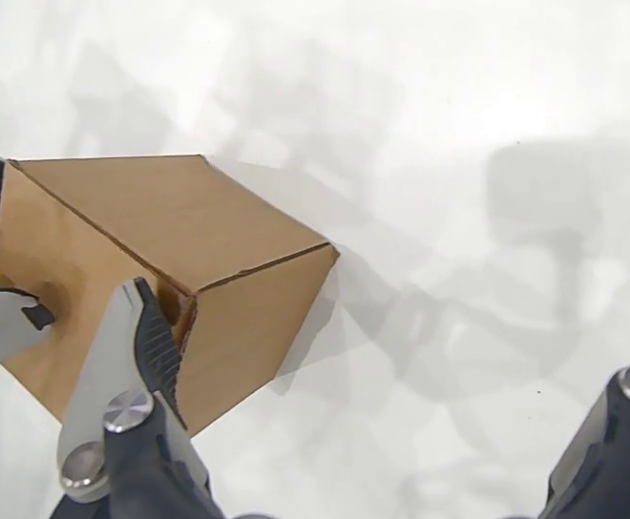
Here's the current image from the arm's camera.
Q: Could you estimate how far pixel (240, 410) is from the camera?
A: 25.0 cm.
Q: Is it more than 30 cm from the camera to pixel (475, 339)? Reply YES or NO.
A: NO
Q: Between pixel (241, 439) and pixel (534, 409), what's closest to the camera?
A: Pixel (534, 409), it seems.
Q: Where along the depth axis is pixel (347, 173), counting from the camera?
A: I'd estimate 18.9 cm.
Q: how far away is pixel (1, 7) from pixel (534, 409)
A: ~34.3 cm
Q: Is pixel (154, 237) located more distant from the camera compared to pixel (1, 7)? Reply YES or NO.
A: NO
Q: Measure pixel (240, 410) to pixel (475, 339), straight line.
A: About 13.4 cm apart.
